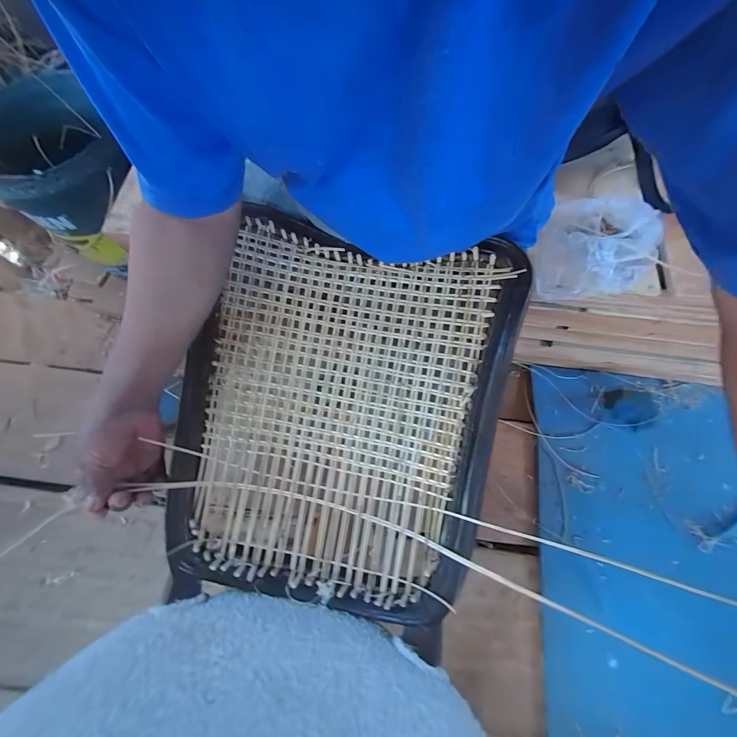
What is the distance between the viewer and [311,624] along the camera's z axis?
348mm

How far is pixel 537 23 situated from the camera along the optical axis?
147 millimetres

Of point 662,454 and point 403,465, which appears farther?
point 662,454

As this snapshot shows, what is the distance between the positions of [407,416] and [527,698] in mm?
578

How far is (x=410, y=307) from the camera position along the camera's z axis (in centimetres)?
39.0

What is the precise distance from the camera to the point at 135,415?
31.9cm

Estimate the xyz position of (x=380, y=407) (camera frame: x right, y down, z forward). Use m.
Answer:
(0.016, 0.049, 0.387)

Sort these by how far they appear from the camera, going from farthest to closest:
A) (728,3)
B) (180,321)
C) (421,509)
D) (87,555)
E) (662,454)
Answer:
(662,454) > (87,555) > (421,509) > (180,321) > (728,3)

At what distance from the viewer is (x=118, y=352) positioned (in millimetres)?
324

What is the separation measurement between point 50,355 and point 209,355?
0.759 m

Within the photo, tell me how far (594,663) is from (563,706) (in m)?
0.089

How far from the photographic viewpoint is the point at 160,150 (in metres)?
0.247

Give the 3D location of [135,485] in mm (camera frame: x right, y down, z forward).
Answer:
(-253, 127, 337)

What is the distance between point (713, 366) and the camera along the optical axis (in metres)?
0.647

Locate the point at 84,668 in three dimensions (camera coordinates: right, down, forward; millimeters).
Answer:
(-252, 266, 275)

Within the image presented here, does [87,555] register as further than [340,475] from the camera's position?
Yes

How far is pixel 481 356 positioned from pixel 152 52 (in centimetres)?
36.5

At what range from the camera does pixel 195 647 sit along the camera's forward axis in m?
0.299

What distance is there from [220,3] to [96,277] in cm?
95.2

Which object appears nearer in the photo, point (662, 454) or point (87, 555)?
point (87, 555)

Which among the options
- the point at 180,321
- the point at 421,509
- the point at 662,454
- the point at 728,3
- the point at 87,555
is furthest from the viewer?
the point at 662,454

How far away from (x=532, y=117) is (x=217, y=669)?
489 mm

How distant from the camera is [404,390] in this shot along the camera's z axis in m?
0.382
